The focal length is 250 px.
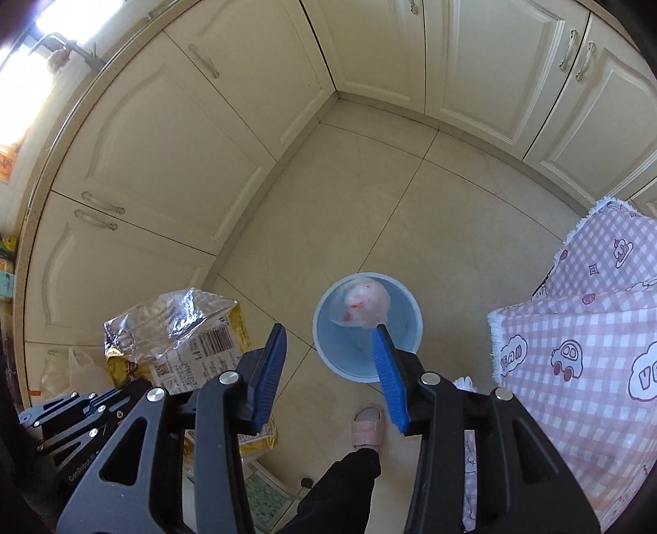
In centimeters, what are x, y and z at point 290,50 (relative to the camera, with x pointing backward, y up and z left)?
(-60.4, 71.7, 12.5)

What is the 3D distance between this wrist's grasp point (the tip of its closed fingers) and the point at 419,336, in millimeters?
435

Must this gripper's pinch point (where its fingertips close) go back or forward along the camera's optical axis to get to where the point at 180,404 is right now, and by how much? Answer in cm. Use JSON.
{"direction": "back", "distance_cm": 6.5}

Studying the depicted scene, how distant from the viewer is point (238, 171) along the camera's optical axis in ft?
2.515

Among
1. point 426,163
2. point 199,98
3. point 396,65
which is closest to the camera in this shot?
point 199,98

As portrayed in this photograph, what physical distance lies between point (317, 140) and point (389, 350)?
105.8 cm

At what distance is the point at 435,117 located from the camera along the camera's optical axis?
0.769 m

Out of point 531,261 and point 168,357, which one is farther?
point 531,261

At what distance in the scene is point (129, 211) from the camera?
49.3 cm

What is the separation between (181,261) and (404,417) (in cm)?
85.8

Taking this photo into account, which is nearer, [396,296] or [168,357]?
[168,357]

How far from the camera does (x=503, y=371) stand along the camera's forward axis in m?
0.332

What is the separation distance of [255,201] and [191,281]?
0.393 m

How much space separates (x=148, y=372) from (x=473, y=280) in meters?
0.832

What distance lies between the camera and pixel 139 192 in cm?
49.5

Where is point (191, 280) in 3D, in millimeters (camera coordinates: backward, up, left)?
(-831, -49, 499)

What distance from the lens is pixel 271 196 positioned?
38.69 inches

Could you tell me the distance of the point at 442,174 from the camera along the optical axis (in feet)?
2.657

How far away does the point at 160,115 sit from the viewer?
426 mm

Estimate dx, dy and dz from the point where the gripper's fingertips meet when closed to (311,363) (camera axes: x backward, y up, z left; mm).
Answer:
(-680, -287, 60)

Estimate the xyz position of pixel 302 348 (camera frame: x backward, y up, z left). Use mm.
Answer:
(-826, -277, 87)

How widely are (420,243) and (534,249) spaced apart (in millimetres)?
433

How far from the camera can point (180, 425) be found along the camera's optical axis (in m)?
0.059

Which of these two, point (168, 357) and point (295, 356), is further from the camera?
point (295, 356)

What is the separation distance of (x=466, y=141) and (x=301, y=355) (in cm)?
101.0

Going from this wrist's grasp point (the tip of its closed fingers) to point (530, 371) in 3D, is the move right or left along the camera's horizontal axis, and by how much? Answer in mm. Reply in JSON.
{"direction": "right", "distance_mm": 281}

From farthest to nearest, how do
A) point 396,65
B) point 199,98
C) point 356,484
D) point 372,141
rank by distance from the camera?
point 372,141 > point 396,65 > point 199,98 > point 356,484
